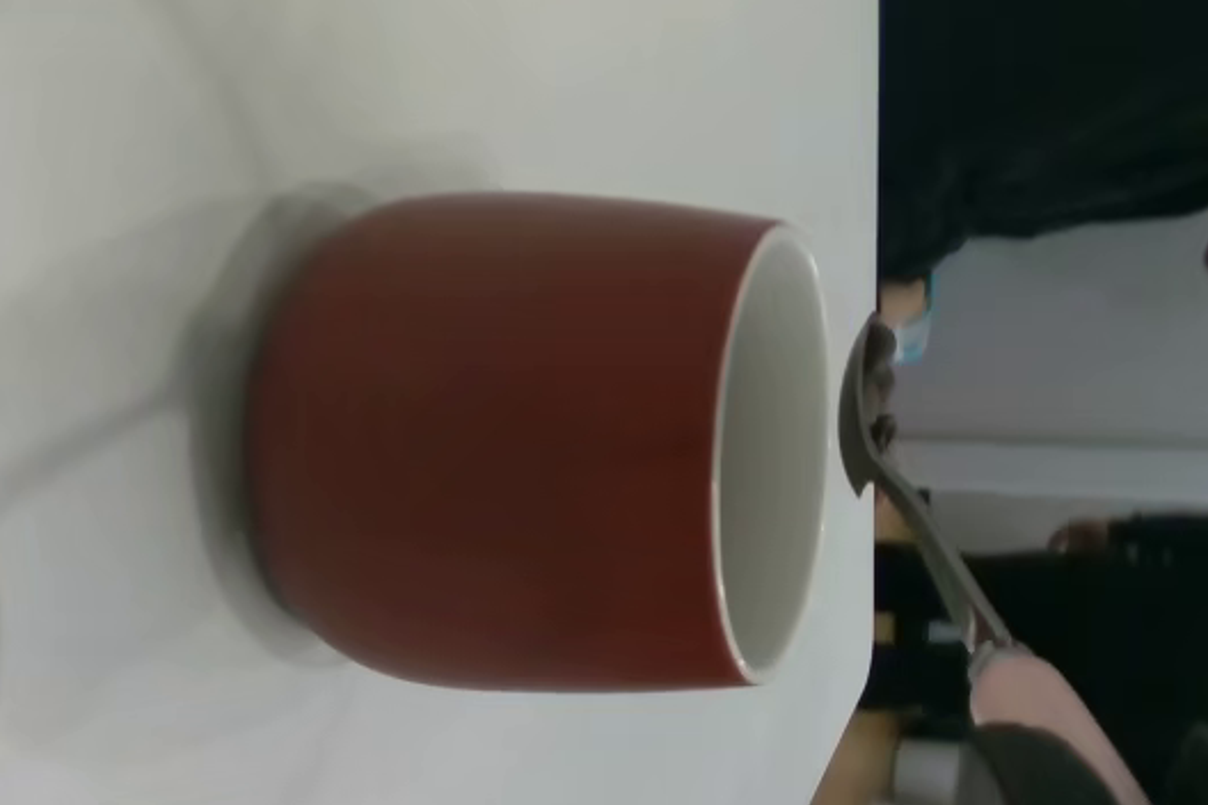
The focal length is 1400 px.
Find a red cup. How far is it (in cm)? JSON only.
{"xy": [509, 435], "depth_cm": 21.7}
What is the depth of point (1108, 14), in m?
1.01
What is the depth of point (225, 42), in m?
0.24
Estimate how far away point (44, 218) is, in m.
0.20
